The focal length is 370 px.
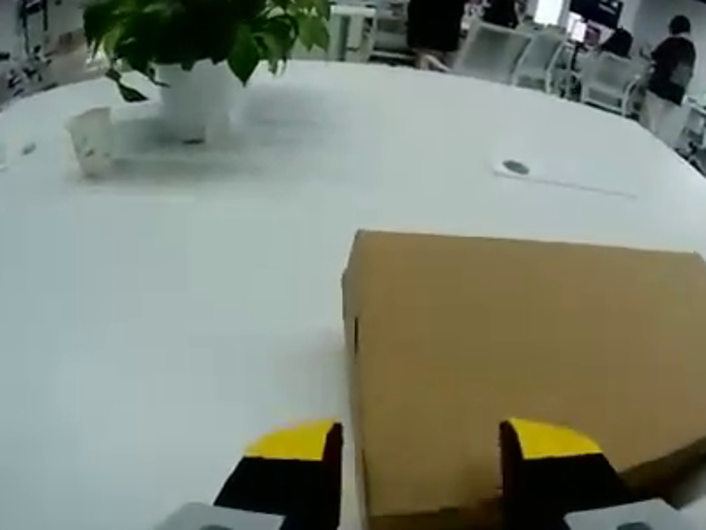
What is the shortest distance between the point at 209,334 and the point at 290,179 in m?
0.229

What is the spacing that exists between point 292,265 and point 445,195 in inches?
8.18

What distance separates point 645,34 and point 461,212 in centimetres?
704.5

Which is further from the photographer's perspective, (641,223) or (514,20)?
(514,20)

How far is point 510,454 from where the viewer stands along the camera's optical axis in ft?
0.284

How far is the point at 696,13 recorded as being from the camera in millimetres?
2827

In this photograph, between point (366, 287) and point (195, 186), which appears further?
point (195, 186)

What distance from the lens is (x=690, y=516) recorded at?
0.134 meters

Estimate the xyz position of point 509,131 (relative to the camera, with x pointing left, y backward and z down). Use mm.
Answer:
(-281, -615, -249)

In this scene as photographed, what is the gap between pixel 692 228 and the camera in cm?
42.7

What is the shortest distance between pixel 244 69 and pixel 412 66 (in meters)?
2.694

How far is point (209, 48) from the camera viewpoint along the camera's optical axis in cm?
38.3

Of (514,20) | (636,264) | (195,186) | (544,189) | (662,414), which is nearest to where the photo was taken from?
(662,414)

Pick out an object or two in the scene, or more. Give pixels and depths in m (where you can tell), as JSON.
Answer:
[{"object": "closed brown cardboard shoe box", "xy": [553, 352], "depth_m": 0.145}, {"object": "white table", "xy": [112, 299], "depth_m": 0.282}, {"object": "small cup", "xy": [90, 142]}, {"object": "potted plant", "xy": [200, 34], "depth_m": 0.360}]

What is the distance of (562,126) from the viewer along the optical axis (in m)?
0.697

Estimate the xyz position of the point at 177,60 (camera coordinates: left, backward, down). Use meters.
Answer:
(0.233, -0.381, -0.247)

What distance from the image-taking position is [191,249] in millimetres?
333

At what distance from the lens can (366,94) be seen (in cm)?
70.4
